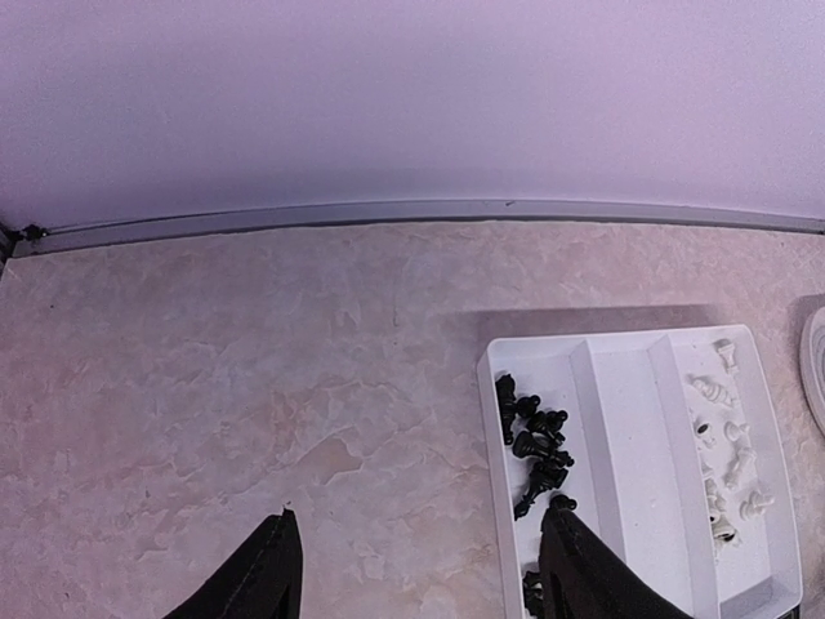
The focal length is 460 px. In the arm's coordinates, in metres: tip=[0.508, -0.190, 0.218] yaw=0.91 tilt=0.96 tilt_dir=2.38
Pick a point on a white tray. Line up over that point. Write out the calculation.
White tray: at (625, 426)
Spot straight below the gripper: (378, 537)
Error right in the image: about 0.194 m
Error up in the image: about 0.072 m
Image right, in the arm's axes = (cos(yaw), sin(yaw)) = (cos(0.91), sin(0.91)) = (0.614, 0.790)
Image up, in the arm's axes = (-sin(yaw), cos(yaw)) = (-0.790, 0.614)
Move = error right * image right + error up * image up = 0.194 * (0.614, 0.790) + 0.072 * (-0.790, 0.614) = (0.062, 0.197) m
Goal = tip + move = (0.508, -0.190) + (0.062, 0.197) = (0.570, 0.007) m
Distance to move = sqrt(0.062^2 + 0.197^2) = 0.207 m
Lined up already (within 0.02 m)? 0.207 >= 0.02, so no
